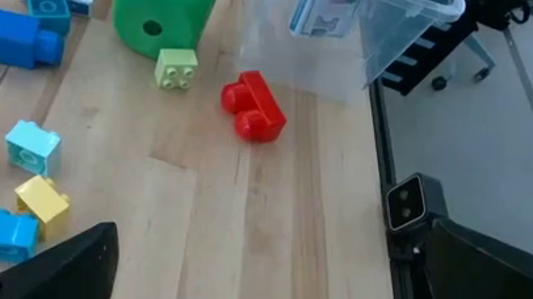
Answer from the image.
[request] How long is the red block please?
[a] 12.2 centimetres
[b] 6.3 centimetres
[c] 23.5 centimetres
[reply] b
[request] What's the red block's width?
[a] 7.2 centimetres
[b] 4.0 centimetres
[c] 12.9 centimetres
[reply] b
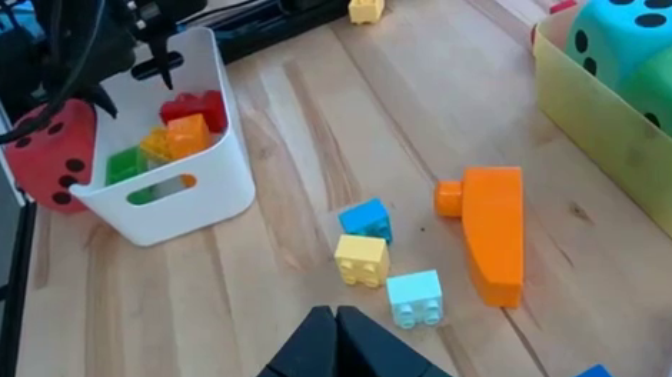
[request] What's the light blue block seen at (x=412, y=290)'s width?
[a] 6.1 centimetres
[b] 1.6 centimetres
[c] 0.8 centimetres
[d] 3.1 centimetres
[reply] d
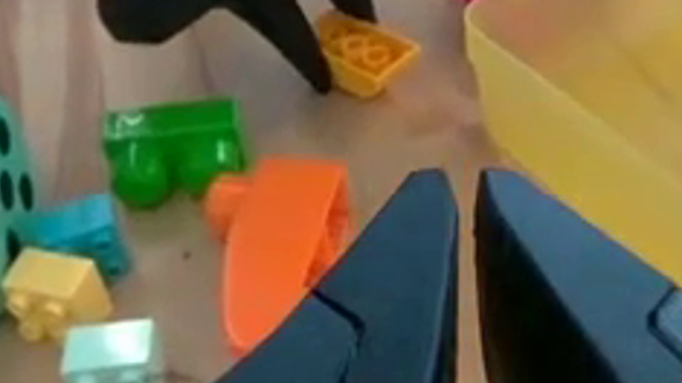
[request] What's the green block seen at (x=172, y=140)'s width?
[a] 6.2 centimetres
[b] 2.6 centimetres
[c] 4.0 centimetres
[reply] c
